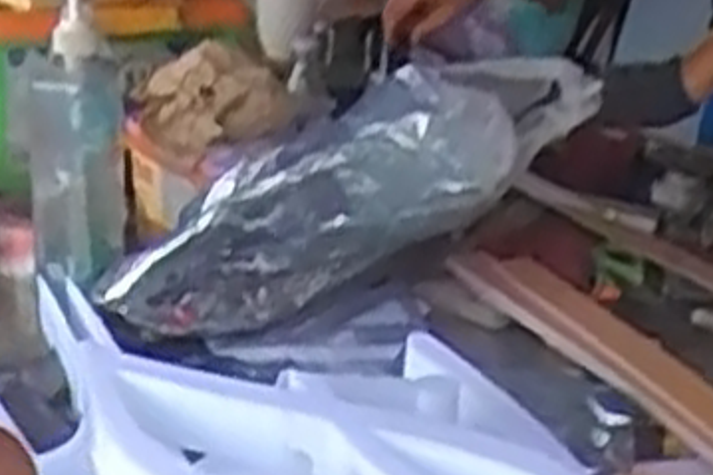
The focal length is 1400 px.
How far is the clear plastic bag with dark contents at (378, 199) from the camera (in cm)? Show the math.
Edges: (129, 325), (573, 63)
Physical size ≈ 41.6 cm
Size in the image = √((573 - 129)² + (325 - 63)²) = 516 px
Depth = focal length × physical size / size in the image = 1400 × 41.6 / 516 = 112.9 cm
